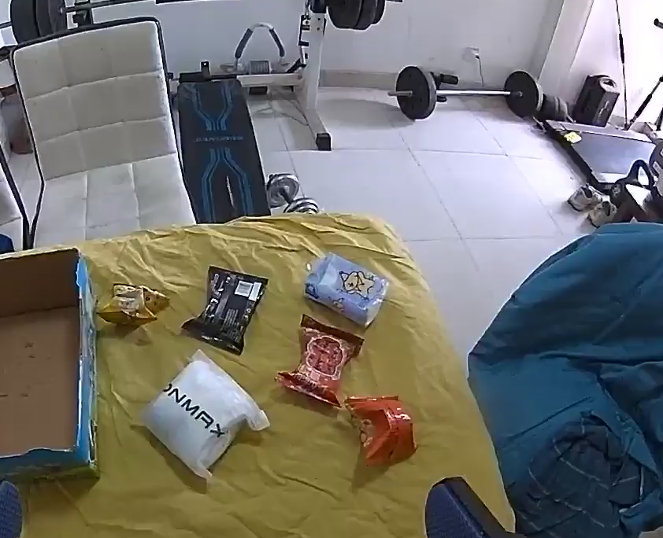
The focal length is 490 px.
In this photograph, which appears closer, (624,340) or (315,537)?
(315,537)

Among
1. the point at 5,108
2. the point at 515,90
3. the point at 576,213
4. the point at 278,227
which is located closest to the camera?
the point at 278,227

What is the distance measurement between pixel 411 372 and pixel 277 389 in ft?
0.566

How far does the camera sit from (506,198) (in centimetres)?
217.3

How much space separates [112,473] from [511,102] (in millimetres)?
3006

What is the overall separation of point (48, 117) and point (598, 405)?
4.796ft

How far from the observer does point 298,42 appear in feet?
7.380

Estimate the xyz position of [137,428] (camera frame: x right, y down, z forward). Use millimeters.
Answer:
(-221, 183, 503)

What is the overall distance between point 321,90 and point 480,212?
3.638ft

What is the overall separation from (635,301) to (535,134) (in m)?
2.151

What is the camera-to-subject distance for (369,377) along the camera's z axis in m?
0.593

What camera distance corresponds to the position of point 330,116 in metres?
2.362

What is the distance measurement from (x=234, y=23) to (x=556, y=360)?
6.551ft

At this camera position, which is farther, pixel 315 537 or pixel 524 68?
pixel 524 68

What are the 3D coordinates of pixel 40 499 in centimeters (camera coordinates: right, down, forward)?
(-31.5, 25.3, 41.9)

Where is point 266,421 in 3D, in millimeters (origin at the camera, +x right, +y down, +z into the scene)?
(-70, 169, 518)

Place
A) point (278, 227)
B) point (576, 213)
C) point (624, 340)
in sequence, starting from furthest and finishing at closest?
point (576, 213) > point (624, 340) > point (278, 227)

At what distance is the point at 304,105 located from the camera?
2330mm

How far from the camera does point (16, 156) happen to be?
1841mm

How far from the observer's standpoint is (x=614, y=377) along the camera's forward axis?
0.859 metres

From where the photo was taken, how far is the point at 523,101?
8.936 feet

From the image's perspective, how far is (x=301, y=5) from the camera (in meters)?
2.115

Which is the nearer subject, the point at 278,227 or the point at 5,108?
the point at 278,227
